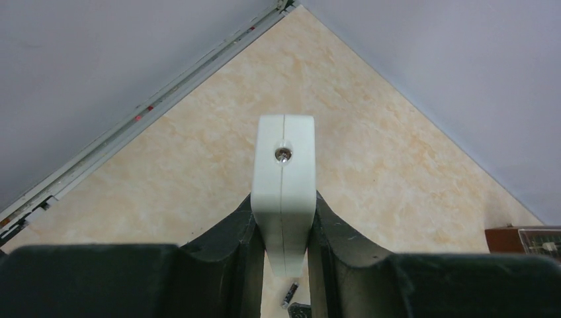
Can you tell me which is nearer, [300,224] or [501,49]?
[300,224]

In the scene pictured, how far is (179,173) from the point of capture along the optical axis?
0.448 meters

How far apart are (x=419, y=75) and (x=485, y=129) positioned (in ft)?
0.657

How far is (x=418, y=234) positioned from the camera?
575 mm

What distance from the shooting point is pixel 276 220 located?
98 millimetres

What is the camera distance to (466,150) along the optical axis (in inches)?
28.33

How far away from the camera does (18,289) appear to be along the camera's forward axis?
1.19 inches

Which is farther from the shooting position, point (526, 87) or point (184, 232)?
point (526, 87)

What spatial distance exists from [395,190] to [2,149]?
0.616m

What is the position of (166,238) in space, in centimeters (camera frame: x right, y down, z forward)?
(-17.1, 11.5, 41.0)

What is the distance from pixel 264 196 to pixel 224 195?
0.386 m

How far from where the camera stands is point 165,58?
1.488 ft

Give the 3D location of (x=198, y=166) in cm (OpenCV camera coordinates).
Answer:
(-14.1, 1.2, 46.2)

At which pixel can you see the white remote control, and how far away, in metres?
(284, 172), 0.092 metres

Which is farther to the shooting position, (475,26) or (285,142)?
(475,26)

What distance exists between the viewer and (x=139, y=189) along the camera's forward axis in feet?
1.378

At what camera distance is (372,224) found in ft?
1.786

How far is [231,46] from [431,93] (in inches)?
18.65
